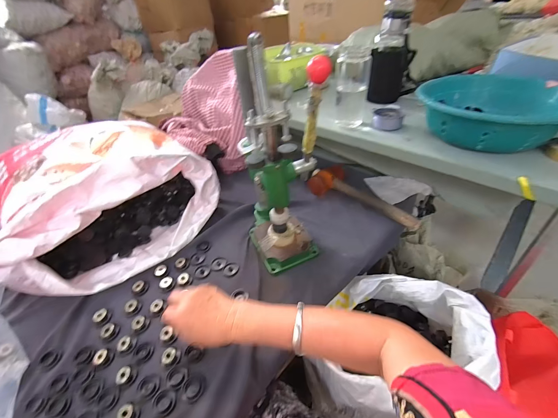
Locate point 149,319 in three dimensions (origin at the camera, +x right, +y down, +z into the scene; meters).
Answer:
(-0.243, 0.209, 0.490)

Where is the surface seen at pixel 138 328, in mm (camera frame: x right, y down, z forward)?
(-257, 218, 476)

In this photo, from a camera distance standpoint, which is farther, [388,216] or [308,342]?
[388,216]

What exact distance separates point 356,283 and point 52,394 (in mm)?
590

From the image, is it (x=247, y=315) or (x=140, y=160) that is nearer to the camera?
(x=247, y=315)

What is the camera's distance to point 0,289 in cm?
48.2

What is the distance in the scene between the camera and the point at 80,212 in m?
0.51

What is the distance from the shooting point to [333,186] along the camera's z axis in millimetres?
714

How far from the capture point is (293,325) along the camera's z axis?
13.63 inches

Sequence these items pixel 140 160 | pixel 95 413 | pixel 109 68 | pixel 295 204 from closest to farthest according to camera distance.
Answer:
pixel 95 413, pixel 140 160, pixel 295 204, pixel 109 68

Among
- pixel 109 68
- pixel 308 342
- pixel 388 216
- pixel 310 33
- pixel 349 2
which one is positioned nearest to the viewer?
pixel 308 342

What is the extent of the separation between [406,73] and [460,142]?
344 millimetres

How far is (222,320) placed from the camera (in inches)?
14.08

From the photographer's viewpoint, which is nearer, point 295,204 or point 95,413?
point 95,413

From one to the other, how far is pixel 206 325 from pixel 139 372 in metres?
0.18

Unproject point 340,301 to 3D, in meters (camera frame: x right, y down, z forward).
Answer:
(0.143, 0.216, 0.605)

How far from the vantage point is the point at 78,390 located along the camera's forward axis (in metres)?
0.41

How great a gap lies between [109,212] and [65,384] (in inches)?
14.78

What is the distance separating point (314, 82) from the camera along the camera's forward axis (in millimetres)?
382

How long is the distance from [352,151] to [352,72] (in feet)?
0.73

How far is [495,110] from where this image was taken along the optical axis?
0.59 m

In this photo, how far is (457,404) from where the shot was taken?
203 mm

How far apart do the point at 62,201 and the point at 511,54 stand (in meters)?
1.02
